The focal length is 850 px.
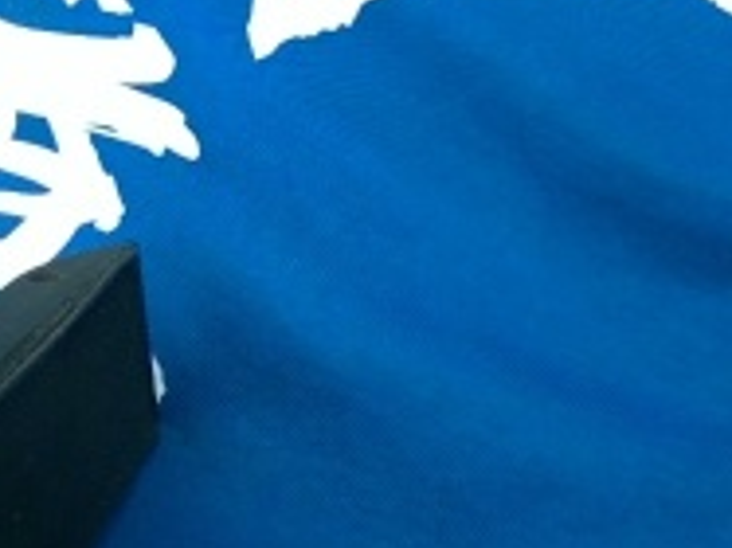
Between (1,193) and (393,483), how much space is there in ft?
0.197

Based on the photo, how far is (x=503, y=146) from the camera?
10.2cm

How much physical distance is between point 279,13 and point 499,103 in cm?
3.4

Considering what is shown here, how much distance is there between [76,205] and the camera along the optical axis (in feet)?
0.351

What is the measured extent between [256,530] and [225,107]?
52 millimetres

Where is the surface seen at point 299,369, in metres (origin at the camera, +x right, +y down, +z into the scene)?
(-0.007, 0.010, 0.095)

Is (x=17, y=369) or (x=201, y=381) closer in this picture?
(x=17, y=369)

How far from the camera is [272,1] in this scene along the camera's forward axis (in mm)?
116

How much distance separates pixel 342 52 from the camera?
11.1cm

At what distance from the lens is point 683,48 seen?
103 millimetres

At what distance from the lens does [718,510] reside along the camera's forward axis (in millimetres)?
86

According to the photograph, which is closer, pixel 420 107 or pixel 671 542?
pixel 671 542

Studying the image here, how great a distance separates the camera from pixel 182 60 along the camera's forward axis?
0.374 ft

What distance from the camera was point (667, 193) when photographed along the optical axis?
0.095 metres

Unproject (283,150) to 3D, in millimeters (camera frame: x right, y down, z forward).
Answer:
(-10, -15, 105)

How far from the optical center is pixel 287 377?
96 millimetres

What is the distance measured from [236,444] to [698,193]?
2.32 inches

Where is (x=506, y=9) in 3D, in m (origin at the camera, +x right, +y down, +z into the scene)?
(0.019, -0.035, 0.109)

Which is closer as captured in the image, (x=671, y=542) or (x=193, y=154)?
(x=671, y=542)

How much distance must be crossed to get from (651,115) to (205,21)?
0.061m
